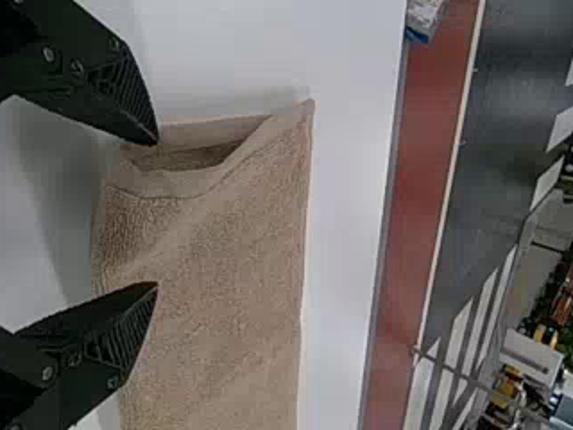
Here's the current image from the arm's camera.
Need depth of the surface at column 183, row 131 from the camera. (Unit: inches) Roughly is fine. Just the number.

9

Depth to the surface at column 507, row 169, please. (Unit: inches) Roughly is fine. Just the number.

166

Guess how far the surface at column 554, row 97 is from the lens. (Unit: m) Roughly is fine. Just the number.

5.03

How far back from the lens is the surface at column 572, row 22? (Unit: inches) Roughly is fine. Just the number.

180

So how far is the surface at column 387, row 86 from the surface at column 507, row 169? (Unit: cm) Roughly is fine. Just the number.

454

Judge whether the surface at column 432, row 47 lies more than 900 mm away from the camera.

yes

